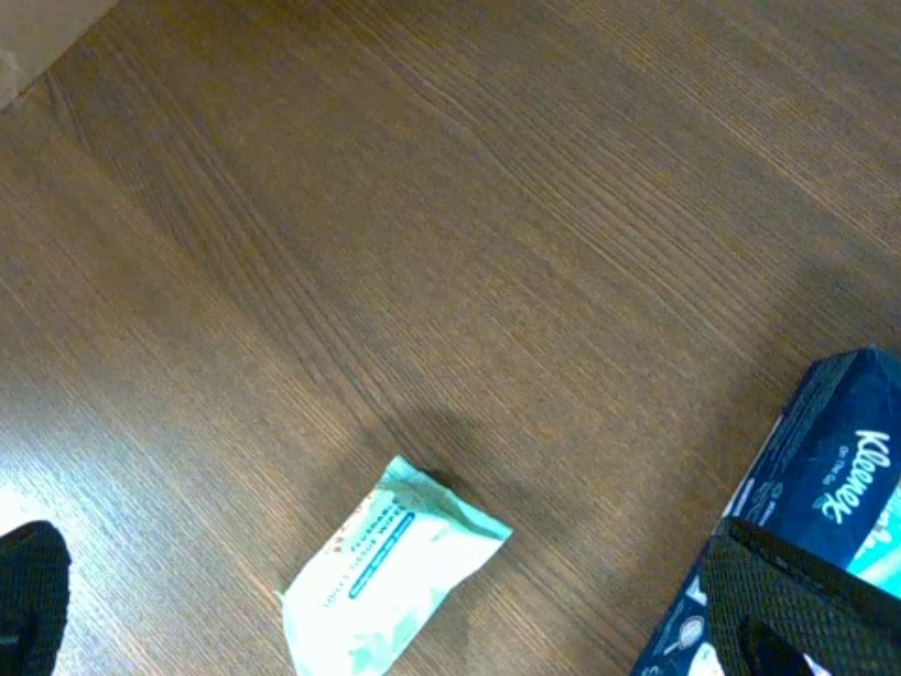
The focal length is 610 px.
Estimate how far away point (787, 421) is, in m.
0.313
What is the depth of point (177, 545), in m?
0.345
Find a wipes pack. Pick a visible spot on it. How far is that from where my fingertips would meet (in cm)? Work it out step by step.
Where the fingertips would meet: at (402, 555), depth ≈ 9.5 cm
Wipes pack: at (413, 541), depth ≈ 28.8 cm
Forward = object depth - fingertip depth = 28.8 - 9.5 = 19.3 cm
Right of the fingertips ≈ 0.3 cm
Down from the fingertips ≈ 6.2 cm
Total distance = √(forward² + right² + down²) = √(19.3² + 0.3² + 6.2²) = 20.3 cm
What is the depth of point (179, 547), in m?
0.345
